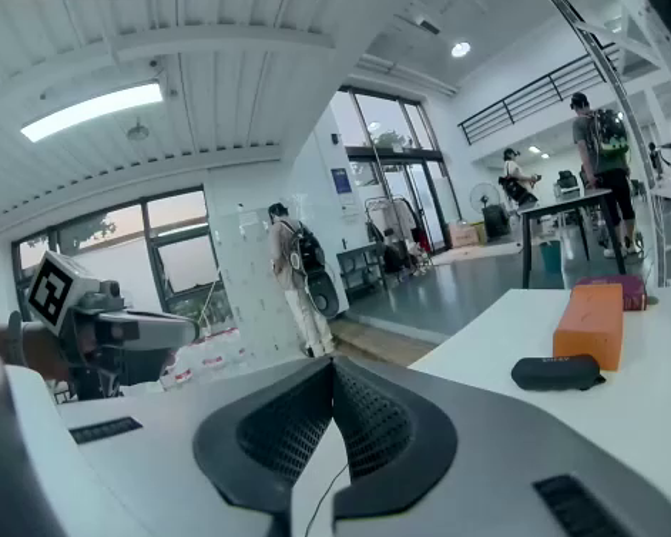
How much more depth does the point at (318, 230) have than the point at (439, 289)?
A: 0.39 m
B: 0.59 m
C: 1.33 m
D: 0.89 m
B
So how far away from us is the point at (438, 295) in this picture?
A: 2.38 m
B: 4.32 m
A
How far does the point at (352, 117) sit from the point at (261, 57)?
A: 7.89 m
B: 4.83 m
C: 2.96 m
D: 1.81 m
C
the camera and the point at (462, 295) less than 4.1 m apart?
A: Yes
B: No
A
Give the depth of the point at (352, 117) relative to the camera.
A: 3.78 m
B: 2.37 m
A
What's the depth of the point at (261, 57) in this frame?
A: 1.30 m
B: 0.71 m
A
what is distance between the point at (439, 289) and the point at (318, 230)
A: 2.94 m
B: 4.67 m
C: 1.85 m
D: 7.43 m
C
So how far away from us is the point at (307, 137) in this picture?
A: 0.92 m
B: 2.47 m
C: 1.51 m
D: 4.04 m
B
